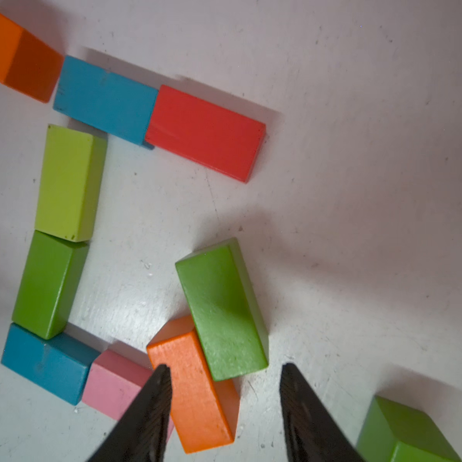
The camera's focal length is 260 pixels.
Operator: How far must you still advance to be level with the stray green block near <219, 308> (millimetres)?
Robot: 36 millimetres.
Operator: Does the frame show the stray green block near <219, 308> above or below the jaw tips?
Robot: Above.
